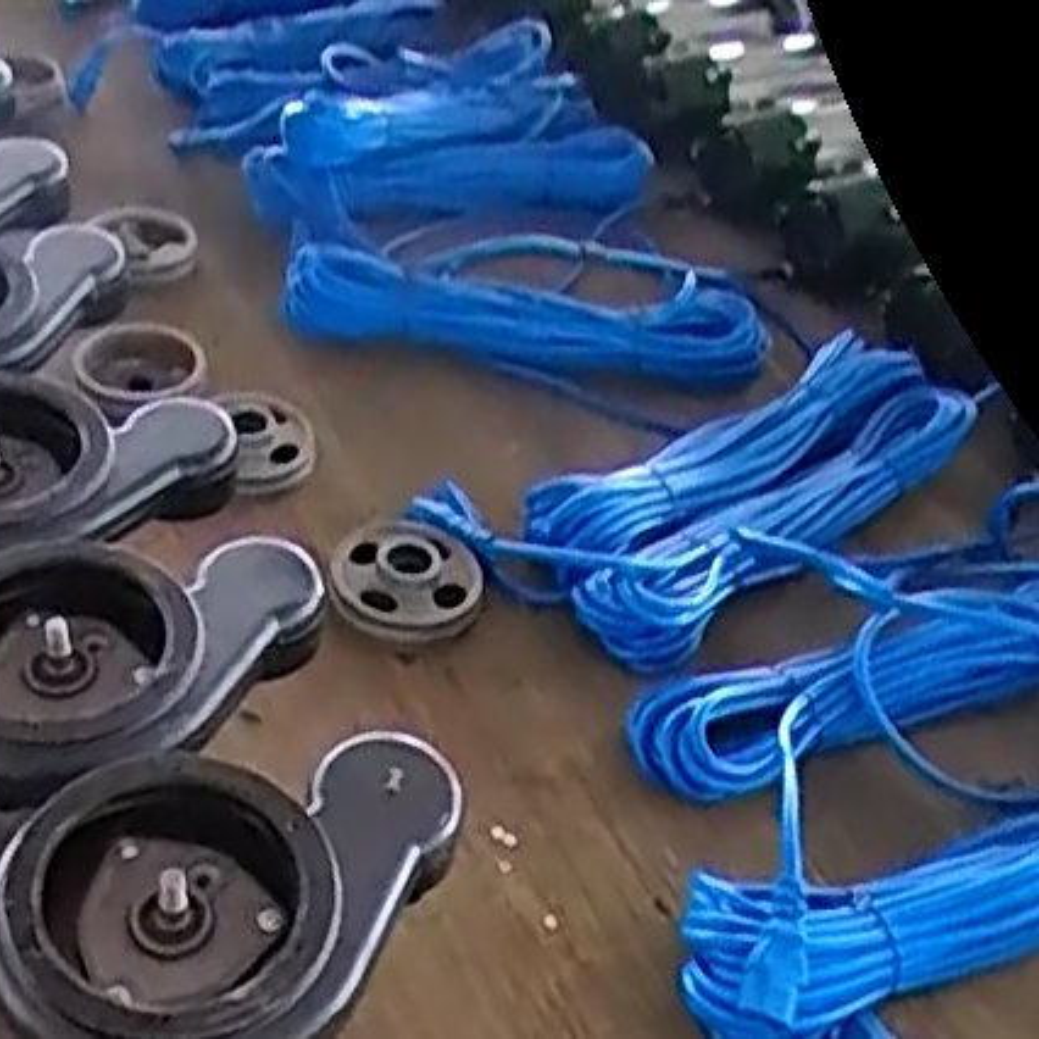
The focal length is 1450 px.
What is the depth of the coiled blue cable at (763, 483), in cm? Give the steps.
Edge pixels: (588, 632), (975, 398)
Physical size ≈ 29.1 cm
Size in the image = √((975 − 588)² + (632 − 398)²) = 452 px
Distance from the camera = focal length × physical size / size in the image = 1450 × 29.1 / 452 = 93.4 cm
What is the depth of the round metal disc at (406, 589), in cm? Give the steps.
Edge pixels: (327, 581), (483, 581)
Physical size ≈ 9.2 cm
Size in the image = 483 − 327 = 156 px
Distance from the camera = focal length × physical size / size in the image = 1450 × 9.2 / 156 = 85.5 cm
